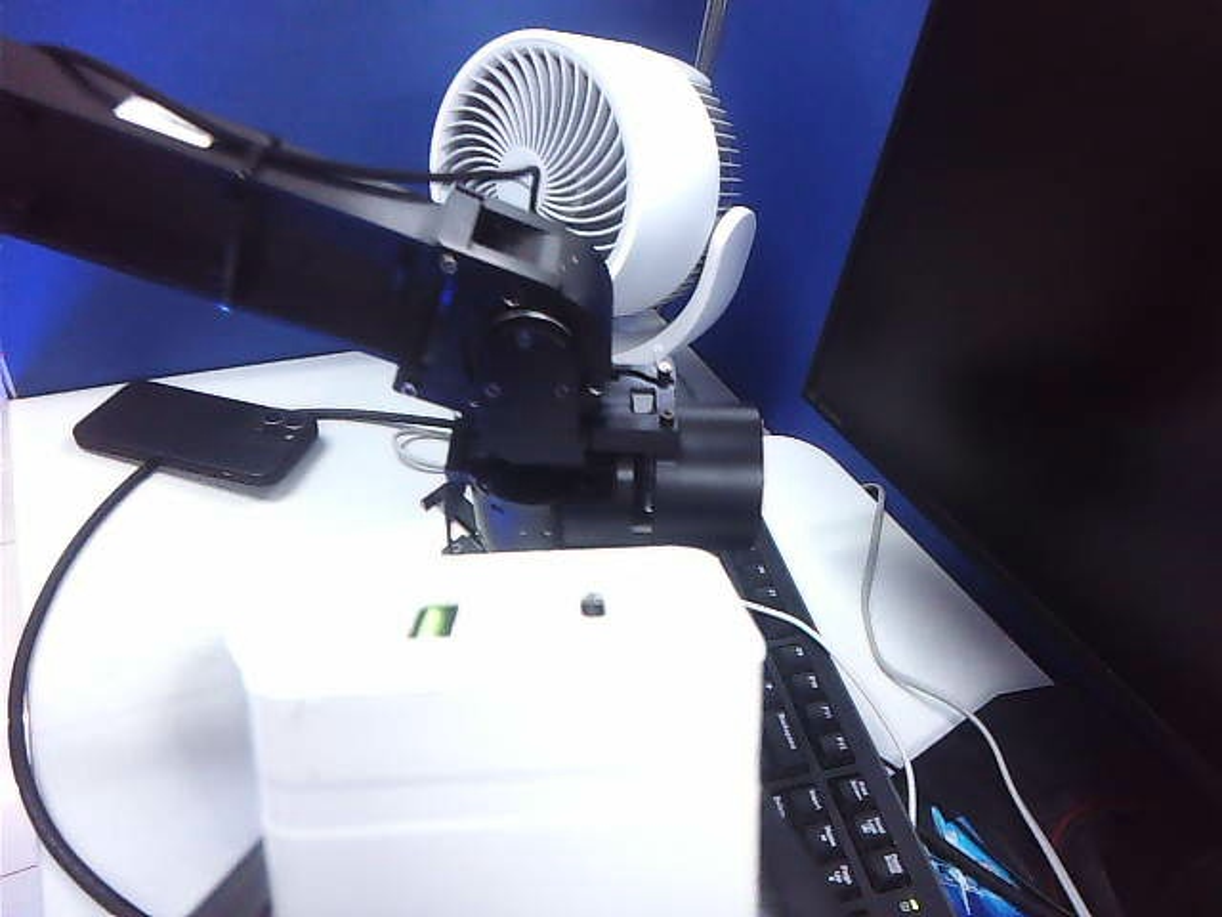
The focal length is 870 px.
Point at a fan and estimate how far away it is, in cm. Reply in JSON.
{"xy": [621, 125], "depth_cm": 55.3}
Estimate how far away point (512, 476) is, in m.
0.32
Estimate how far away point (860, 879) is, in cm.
42.1
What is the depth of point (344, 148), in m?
0.70
